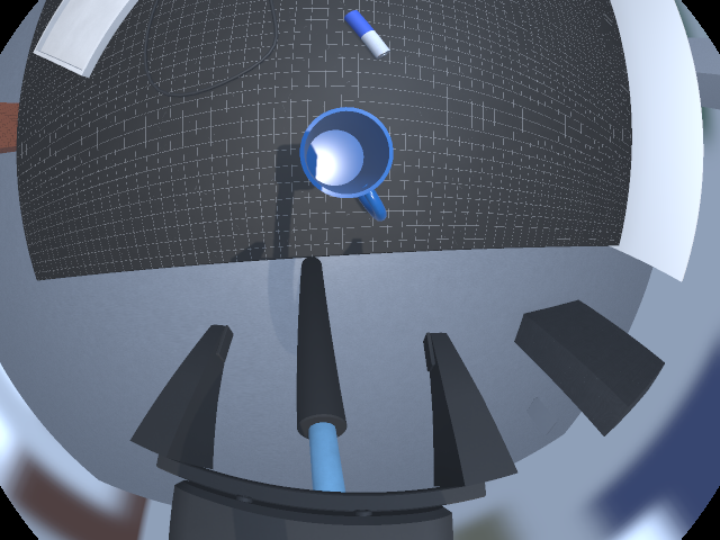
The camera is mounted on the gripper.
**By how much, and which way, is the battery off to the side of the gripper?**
0.022 meters to the right.

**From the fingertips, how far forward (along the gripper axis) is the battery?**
0.257 meters.

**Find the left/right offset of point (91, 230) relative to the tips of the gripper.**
0.358 meters to the left.

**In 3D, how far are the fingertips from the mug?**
0.213 meters.

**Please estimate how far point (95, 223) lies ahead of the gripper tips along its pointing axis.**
0.140 meters.

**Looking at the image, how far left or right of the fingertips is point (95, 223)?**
0.347 meters to the left.

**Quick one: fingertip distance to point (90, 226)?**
0.385 meters.

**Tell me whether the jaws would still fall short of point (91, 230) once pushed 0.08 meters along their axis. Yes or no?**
Yes.

